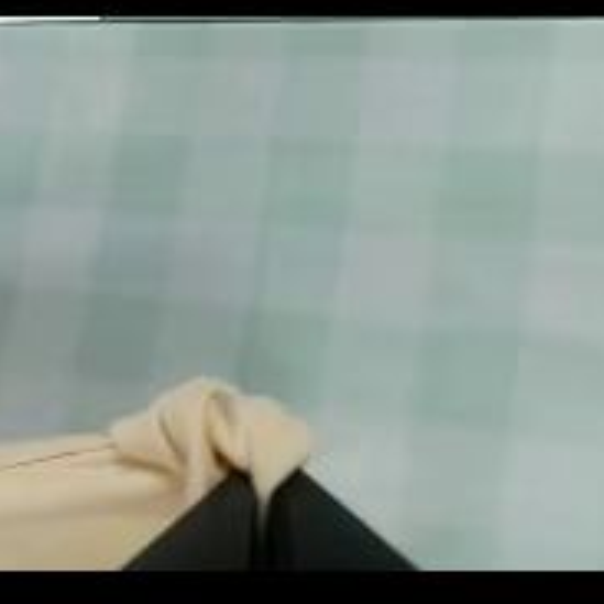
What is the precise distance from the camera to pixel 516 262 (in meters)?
0.305

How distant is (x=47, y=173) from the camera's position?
35.8 centimetres

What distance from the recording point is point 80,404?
0.330m

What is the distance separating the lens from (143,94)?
356mm

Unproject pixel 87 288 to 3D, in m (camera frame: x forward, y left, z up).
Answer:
(0.342, 0.098, 0.006)

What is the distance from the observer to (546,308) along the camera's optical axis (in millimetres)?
298

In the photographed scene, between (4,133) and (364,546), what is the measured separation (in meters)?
0.304

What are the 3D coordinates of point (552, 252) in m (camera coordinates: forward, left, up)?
(0.303, -0.098, 0.019)

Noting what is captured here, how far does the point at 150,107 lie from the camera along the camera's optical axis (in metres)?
0.354

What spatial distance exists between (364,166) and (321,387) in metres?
0.096

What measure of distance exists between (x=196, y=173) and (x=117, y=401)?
108 mm

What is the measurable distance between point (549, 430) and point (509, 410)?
1.6cm

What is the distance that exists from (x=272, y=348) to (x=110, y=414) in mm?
78

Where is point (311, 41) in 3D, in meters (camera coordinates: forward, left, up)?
(0.346, -0.004, 0.117)

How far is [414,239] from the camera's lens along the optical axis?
1.035 feet

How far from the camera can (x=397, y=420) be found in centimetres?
30.0

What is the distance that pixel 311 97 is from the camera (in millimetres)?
339

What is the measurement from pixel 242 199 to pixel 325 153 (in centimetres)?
4.1
